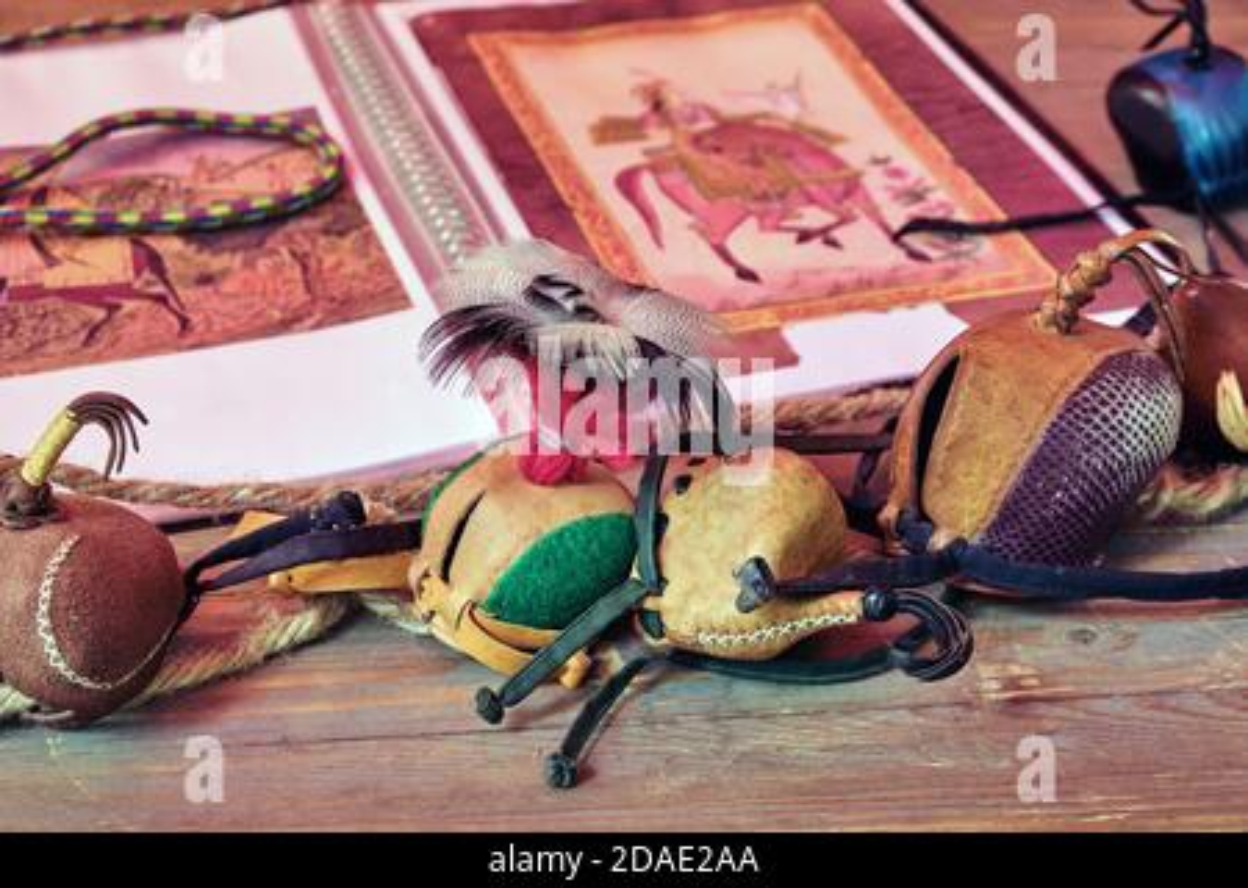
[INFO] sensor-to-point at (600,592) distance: 69 cm
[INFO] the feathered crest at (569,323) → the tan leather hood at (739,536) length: 6 cm
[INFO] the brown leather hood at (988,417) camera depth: 70 cm
